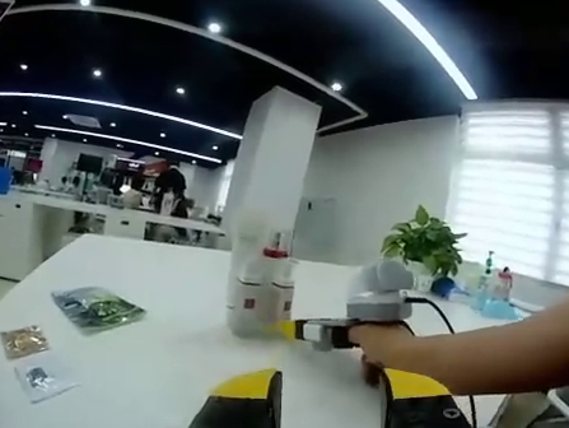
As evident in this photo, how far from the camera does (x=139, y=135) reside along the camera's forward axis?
207.64 inches

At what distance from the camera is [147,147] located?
545.3cm

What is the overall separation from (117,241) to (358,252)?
2.60 meters

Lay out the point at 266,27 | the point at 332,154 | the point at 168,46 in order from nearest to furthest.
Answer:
the point at 266,27
the point at 168,46
the point at 332,154

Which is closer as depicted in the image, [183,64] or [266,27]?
[266,27]

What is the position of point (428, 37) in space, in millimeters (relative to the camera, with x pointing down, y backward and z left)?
(-1354, -1464, -969)

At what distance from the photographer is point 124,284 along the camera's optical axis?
0.44 metres

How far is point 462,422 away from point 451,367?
178 mm

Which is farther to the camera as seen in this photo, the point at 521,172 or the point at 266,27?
the point at 266,27

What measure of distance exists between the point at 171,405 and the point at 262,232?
27.0 cm

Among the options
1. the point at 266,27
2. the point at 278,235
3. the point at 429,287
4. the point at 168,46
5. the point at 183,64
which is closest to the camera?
the point at 278,235

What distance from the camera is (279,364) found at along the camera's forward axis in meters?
0.28

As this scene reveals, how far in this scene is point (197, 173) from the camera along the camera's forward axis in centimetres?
547.9

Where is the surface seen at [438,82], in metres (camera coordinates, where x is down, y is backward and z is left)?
(-1.431, -2.215, -1.503)

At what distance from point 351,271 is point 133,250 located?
95.0 cm

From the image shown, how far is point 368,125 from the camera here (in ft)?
10.85

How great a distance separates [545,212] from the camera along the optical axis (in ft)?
4.76

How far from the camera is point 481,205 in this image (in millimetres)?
1988

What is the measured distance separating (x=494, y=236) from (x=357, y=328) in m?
2.33

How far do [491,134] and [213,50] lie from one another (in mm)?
3124

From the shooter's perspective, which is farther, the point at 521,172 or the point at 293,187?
the point at 293,187

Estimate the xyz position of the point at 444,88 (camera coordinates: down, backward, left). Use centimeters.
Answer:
(-139.6, -225.5, -160.4)

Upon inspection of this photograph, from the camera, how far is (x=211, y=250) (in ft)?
3.58
